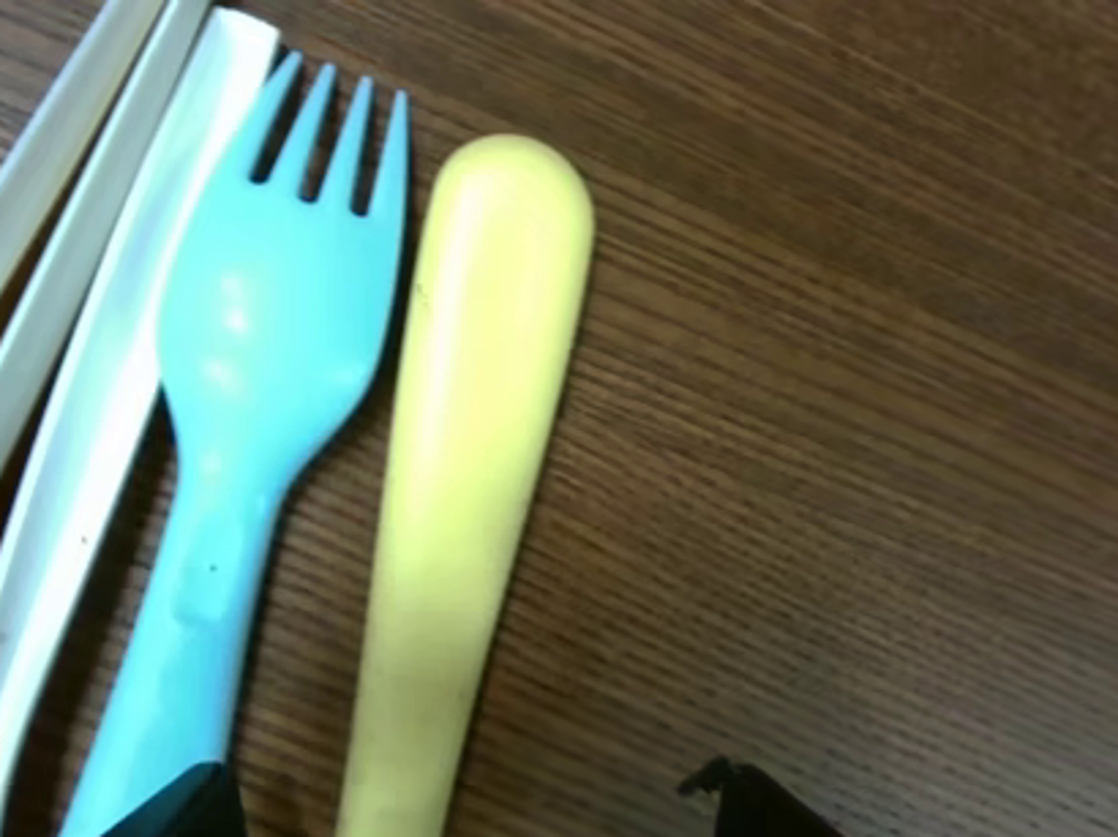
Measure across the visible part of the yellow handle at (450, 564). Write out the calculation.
True size ≈ 1.7 cm
Endpoints: (375, 552), (510, 575)
Apparent size = √((510 − 375)² + (575 − 552)²) = 137 px
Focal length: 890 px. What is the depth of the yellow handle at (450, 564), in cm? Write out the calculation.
Depth = focal length × true size / apparent size = 890 × 1.7 / 137 = 11.0 cm
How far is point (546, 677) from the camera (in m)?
0.116
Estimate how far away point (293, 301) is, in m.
0.106
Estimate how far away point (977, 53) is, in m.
0.139
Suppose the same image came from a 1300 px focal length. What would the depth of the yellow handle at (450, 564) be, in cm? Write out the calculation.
Depth = focal length × true size / apparent size = 1300 × 1.7 / 137 = 16.1 cm
